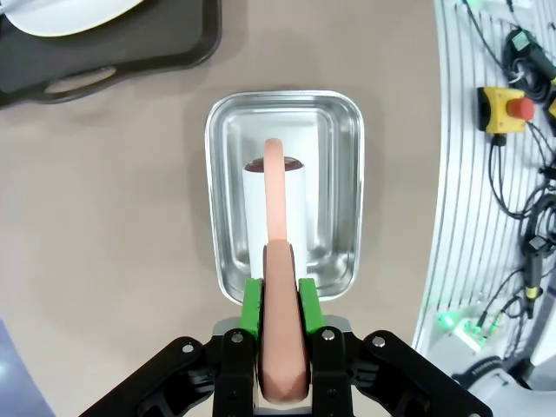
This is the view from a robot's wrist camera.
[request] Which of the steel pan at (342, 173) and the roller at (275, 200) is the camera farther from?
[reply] the steel pan
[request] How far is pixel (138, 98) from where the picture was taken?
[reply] 10.6 inches
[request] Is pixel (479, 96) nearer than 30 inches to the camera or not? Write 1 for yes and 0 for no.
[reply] 1
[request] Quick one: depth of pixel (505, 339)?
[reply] 20.9 inches
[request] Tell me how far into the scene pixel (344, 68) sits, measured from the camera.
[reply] 11.1 inches
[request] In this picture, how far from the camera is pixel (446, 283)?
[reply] 21.7 inches
